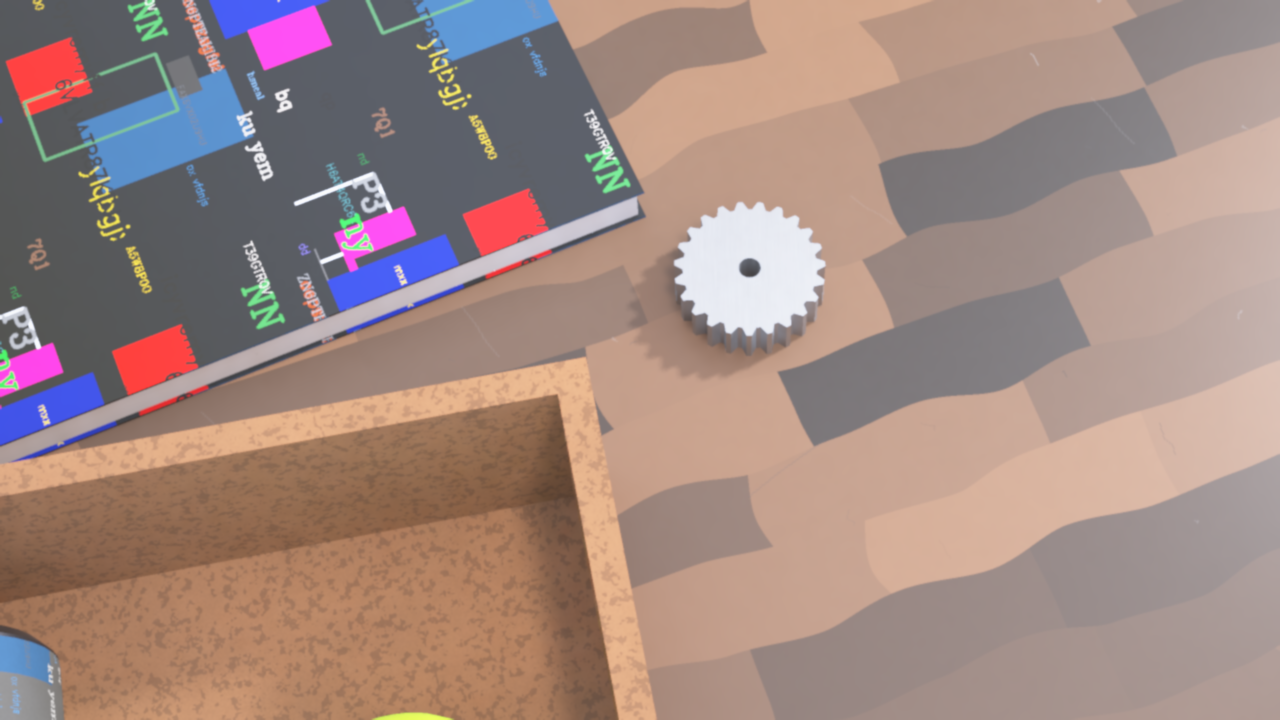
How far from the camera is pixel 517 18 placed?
2.389ft

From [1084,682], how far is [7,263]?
346mm

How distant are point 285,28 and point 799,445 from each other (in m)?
0.215

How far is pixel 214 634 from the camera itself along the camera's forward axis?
25.80 inches

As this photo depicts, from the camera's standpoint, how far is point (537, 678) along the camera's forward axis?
2.120ft

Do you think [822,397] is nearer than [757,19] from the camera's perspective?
Yes

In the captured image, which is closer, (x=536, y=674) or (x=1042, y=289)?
(x=536, y=674)

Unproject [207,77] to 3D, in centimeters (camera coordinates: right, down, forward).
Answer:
(-13.8, -9.0, 72.3)

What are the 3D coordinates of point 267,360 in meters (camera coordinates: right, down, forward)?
(-0.114, 0.000, 0.695)

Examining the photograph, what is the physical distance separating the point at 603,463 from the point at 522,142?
0.490ft

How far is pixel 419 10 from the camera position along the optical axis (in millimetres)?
731

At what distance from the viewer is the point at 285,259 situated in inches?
27.28

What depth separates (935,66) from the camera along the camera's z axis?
28.87 inches

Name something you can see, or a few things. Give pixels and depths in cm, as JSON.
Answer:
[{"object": "gear", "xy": [749, 278], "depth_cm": 68.7}]

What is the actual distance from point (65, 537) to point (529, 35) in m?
0.219

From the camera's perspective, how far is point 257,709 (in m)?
0.645

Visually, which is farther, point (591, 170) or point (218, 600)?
point (591, 170)

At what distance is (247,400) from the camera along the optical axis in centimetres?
69.1
